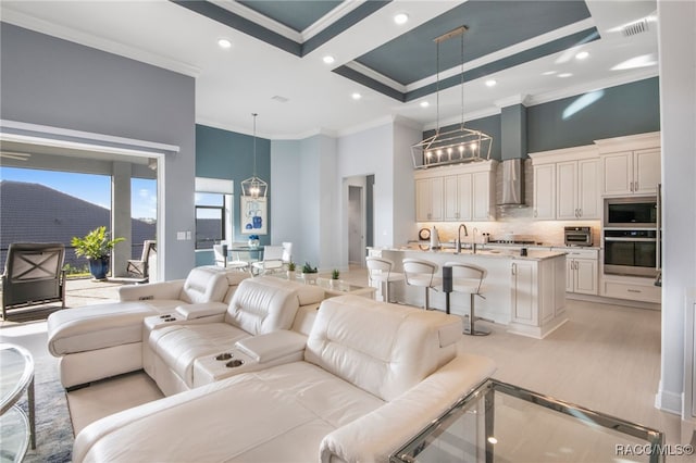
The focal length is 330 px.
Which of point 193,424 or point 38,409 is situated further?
point 38,409

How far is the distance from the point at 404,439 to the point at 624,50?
19.5 ft

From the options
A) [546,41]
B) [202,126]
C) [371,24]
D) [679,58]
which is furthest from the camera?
[202,126]

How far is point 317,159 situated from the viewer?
331 inches

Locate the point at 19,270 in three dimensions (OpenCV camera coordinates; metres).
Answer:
(-4.51, 0.53, 4.46)

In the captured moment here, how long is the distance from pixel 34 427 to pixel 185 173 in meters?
3.46

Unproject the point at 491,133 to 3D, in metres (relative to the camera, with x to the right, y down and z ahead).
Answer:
(3.07, -2.11, 6.98)

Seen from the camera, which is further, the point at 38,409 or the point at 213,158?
the point at 213,158

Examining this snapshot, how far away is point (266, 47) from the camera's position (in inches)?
173

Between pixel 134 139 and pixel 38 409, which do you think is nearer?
pixel 38 409

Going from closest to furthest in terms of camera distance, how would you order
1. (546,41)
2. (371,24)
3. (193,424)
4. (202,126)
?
(193,424) < (371,24) < (546,41) < (202,126)

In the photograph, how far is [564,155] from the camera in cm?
583

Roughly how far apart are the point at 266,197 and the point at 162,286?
499 cm

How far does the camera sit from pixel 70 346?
2.63 meters

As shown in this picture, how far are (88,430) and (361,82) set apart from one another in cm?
568

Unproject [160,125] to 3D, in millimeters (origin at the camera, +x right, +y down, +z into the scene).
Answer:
(-2610, -1475, 4523)

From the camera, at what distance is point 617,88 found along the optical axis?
18.0 ft

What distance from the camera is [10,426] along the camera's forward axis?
2020 mm

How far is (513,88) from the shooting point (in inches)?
229

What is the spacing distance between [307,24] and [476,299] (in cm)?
442

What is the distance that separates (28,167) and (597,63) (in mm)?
8122

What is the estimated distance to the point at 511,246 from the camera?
20.5ft

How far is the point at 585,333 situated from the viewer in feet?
13.0
